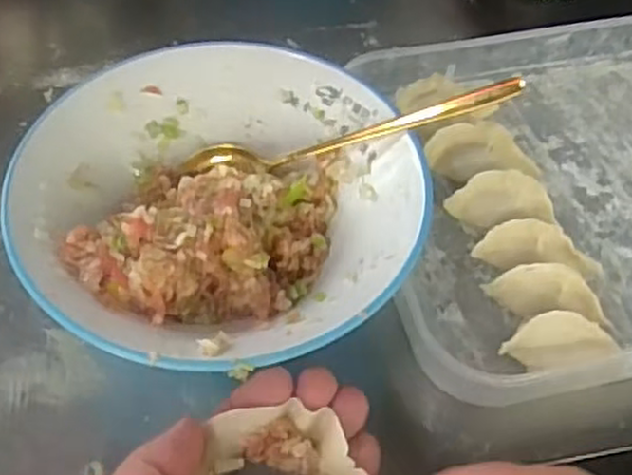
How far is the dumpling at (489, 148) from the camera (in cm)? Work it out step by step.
Edges: (431, 169), (533, 161)
Real span ≈ 5.8 cm
Span in pixels = √((533 − 431)² + (169 − 161)²) = 102 px
Focal length ≈ 730 px
Depth = focal length × real span ÷ span in pixels = 730 × 5.8 ÷ 102 = 41.5 cm
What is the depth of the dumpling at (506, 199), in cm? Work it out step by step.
Edges: (442, 204), (548, 194)
Real span ≈ 5.7 cm
Span in pixels = √((548 − 442)² + (204 − 194)²) = 106 px
Depth = focal length × real span ÷ span in pixels = 730 × 5.7 ÷ 106 = 39.3 cm
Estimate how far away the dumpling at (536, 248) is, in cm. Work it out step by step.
Edges: (470, 253), (600, 267)
Real span ≈ 6.7 cm
Span in pixels = √((600 − 470)² + (267 − 253)²) = 131 px
Depth = focal length × real span ÷ span in pixels = 730 × 6.7 ÷ 131 = 37.3 cm
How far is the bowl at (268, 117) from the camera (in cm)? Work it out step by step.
Edges: (0, 206), (431, 206)
Real span ≈ 22.0 cm
Span in pixels = 431 − 0 = 431 px
Depth = focal length × real span ÷ span in pixels = 730 × 22.0 ÷ 431 = 37.3 cm
